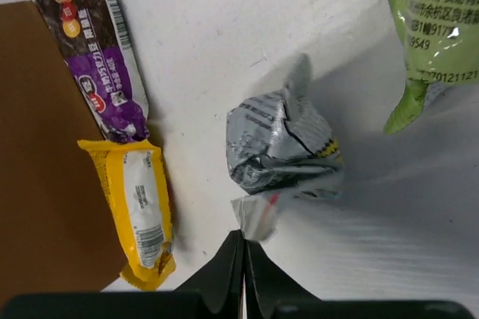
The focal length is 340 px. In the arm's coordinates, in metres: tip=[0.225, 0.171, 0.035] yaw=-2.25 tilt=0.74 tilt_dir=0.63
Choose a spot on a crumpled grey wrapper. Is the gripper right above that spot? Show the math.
Crumpled grey wrapper: pixel (286, 147)
Going straight down, the gripper lands at: (278, 201)
Gap right in the image ≈ 0.020 m
Gap up in the image ≈ 0.053 m
Image right, in the arm's axes = (cos(yaw), sin(yaw)) = (cos(-2.25), sin(-2.25)) = (-0.628, -0.778)
Image up, in the arm's axes = (-sin(yaw), cos(yaw)) = (0.778, -0.628)
Move = gap right * image right + gap up * image up = 0.020 * (-0.628, -0.778) + 0.053 * (0.778, -0.628) = (0.029, -0.049) m
Target = tip + move = (0.225, 0.171) + (0.029, -0.049) = (0.254, 0.122) m
Length of the move = sqrt(0.029^2 + (-0.049)^2) = 0.057 m
Lined up (within 0.02 m)? 0.057 >= 0.02, so no
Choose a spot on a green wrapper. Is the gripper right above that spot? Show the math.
Green wrapper: pixel (453, 32)
Going straight down, the gripper lands at: (278, 201)
Gap right in the image ≈ 0.054 m
Gap up in the image ≈ 0.094 m
Image right, in the arm's axes = (cos(yaw), sin(yaw)) = (cos(-2.25), sin(-2.25)) = (-0.628, -0.778)
Image up, in the arm's axes = (-sin(yaw), cos(yaw)) = (0.778, -0.628)
Move = gap right * image right + gap up * image up = 0.054 * (-0.628, -0.778) + 0.094 * (0.778, -0.628) = (0.039, -0.101) m
Target = tip + move = (0.225, 0.171) + (0.039, -0.101) = (0.264, 0.070) m
Length of the move = sqrt(0.039^2 + (-0.101)^2) = 0.108 m
Lined up (within 0.02 m)? 0.108 >= 0.02, so no
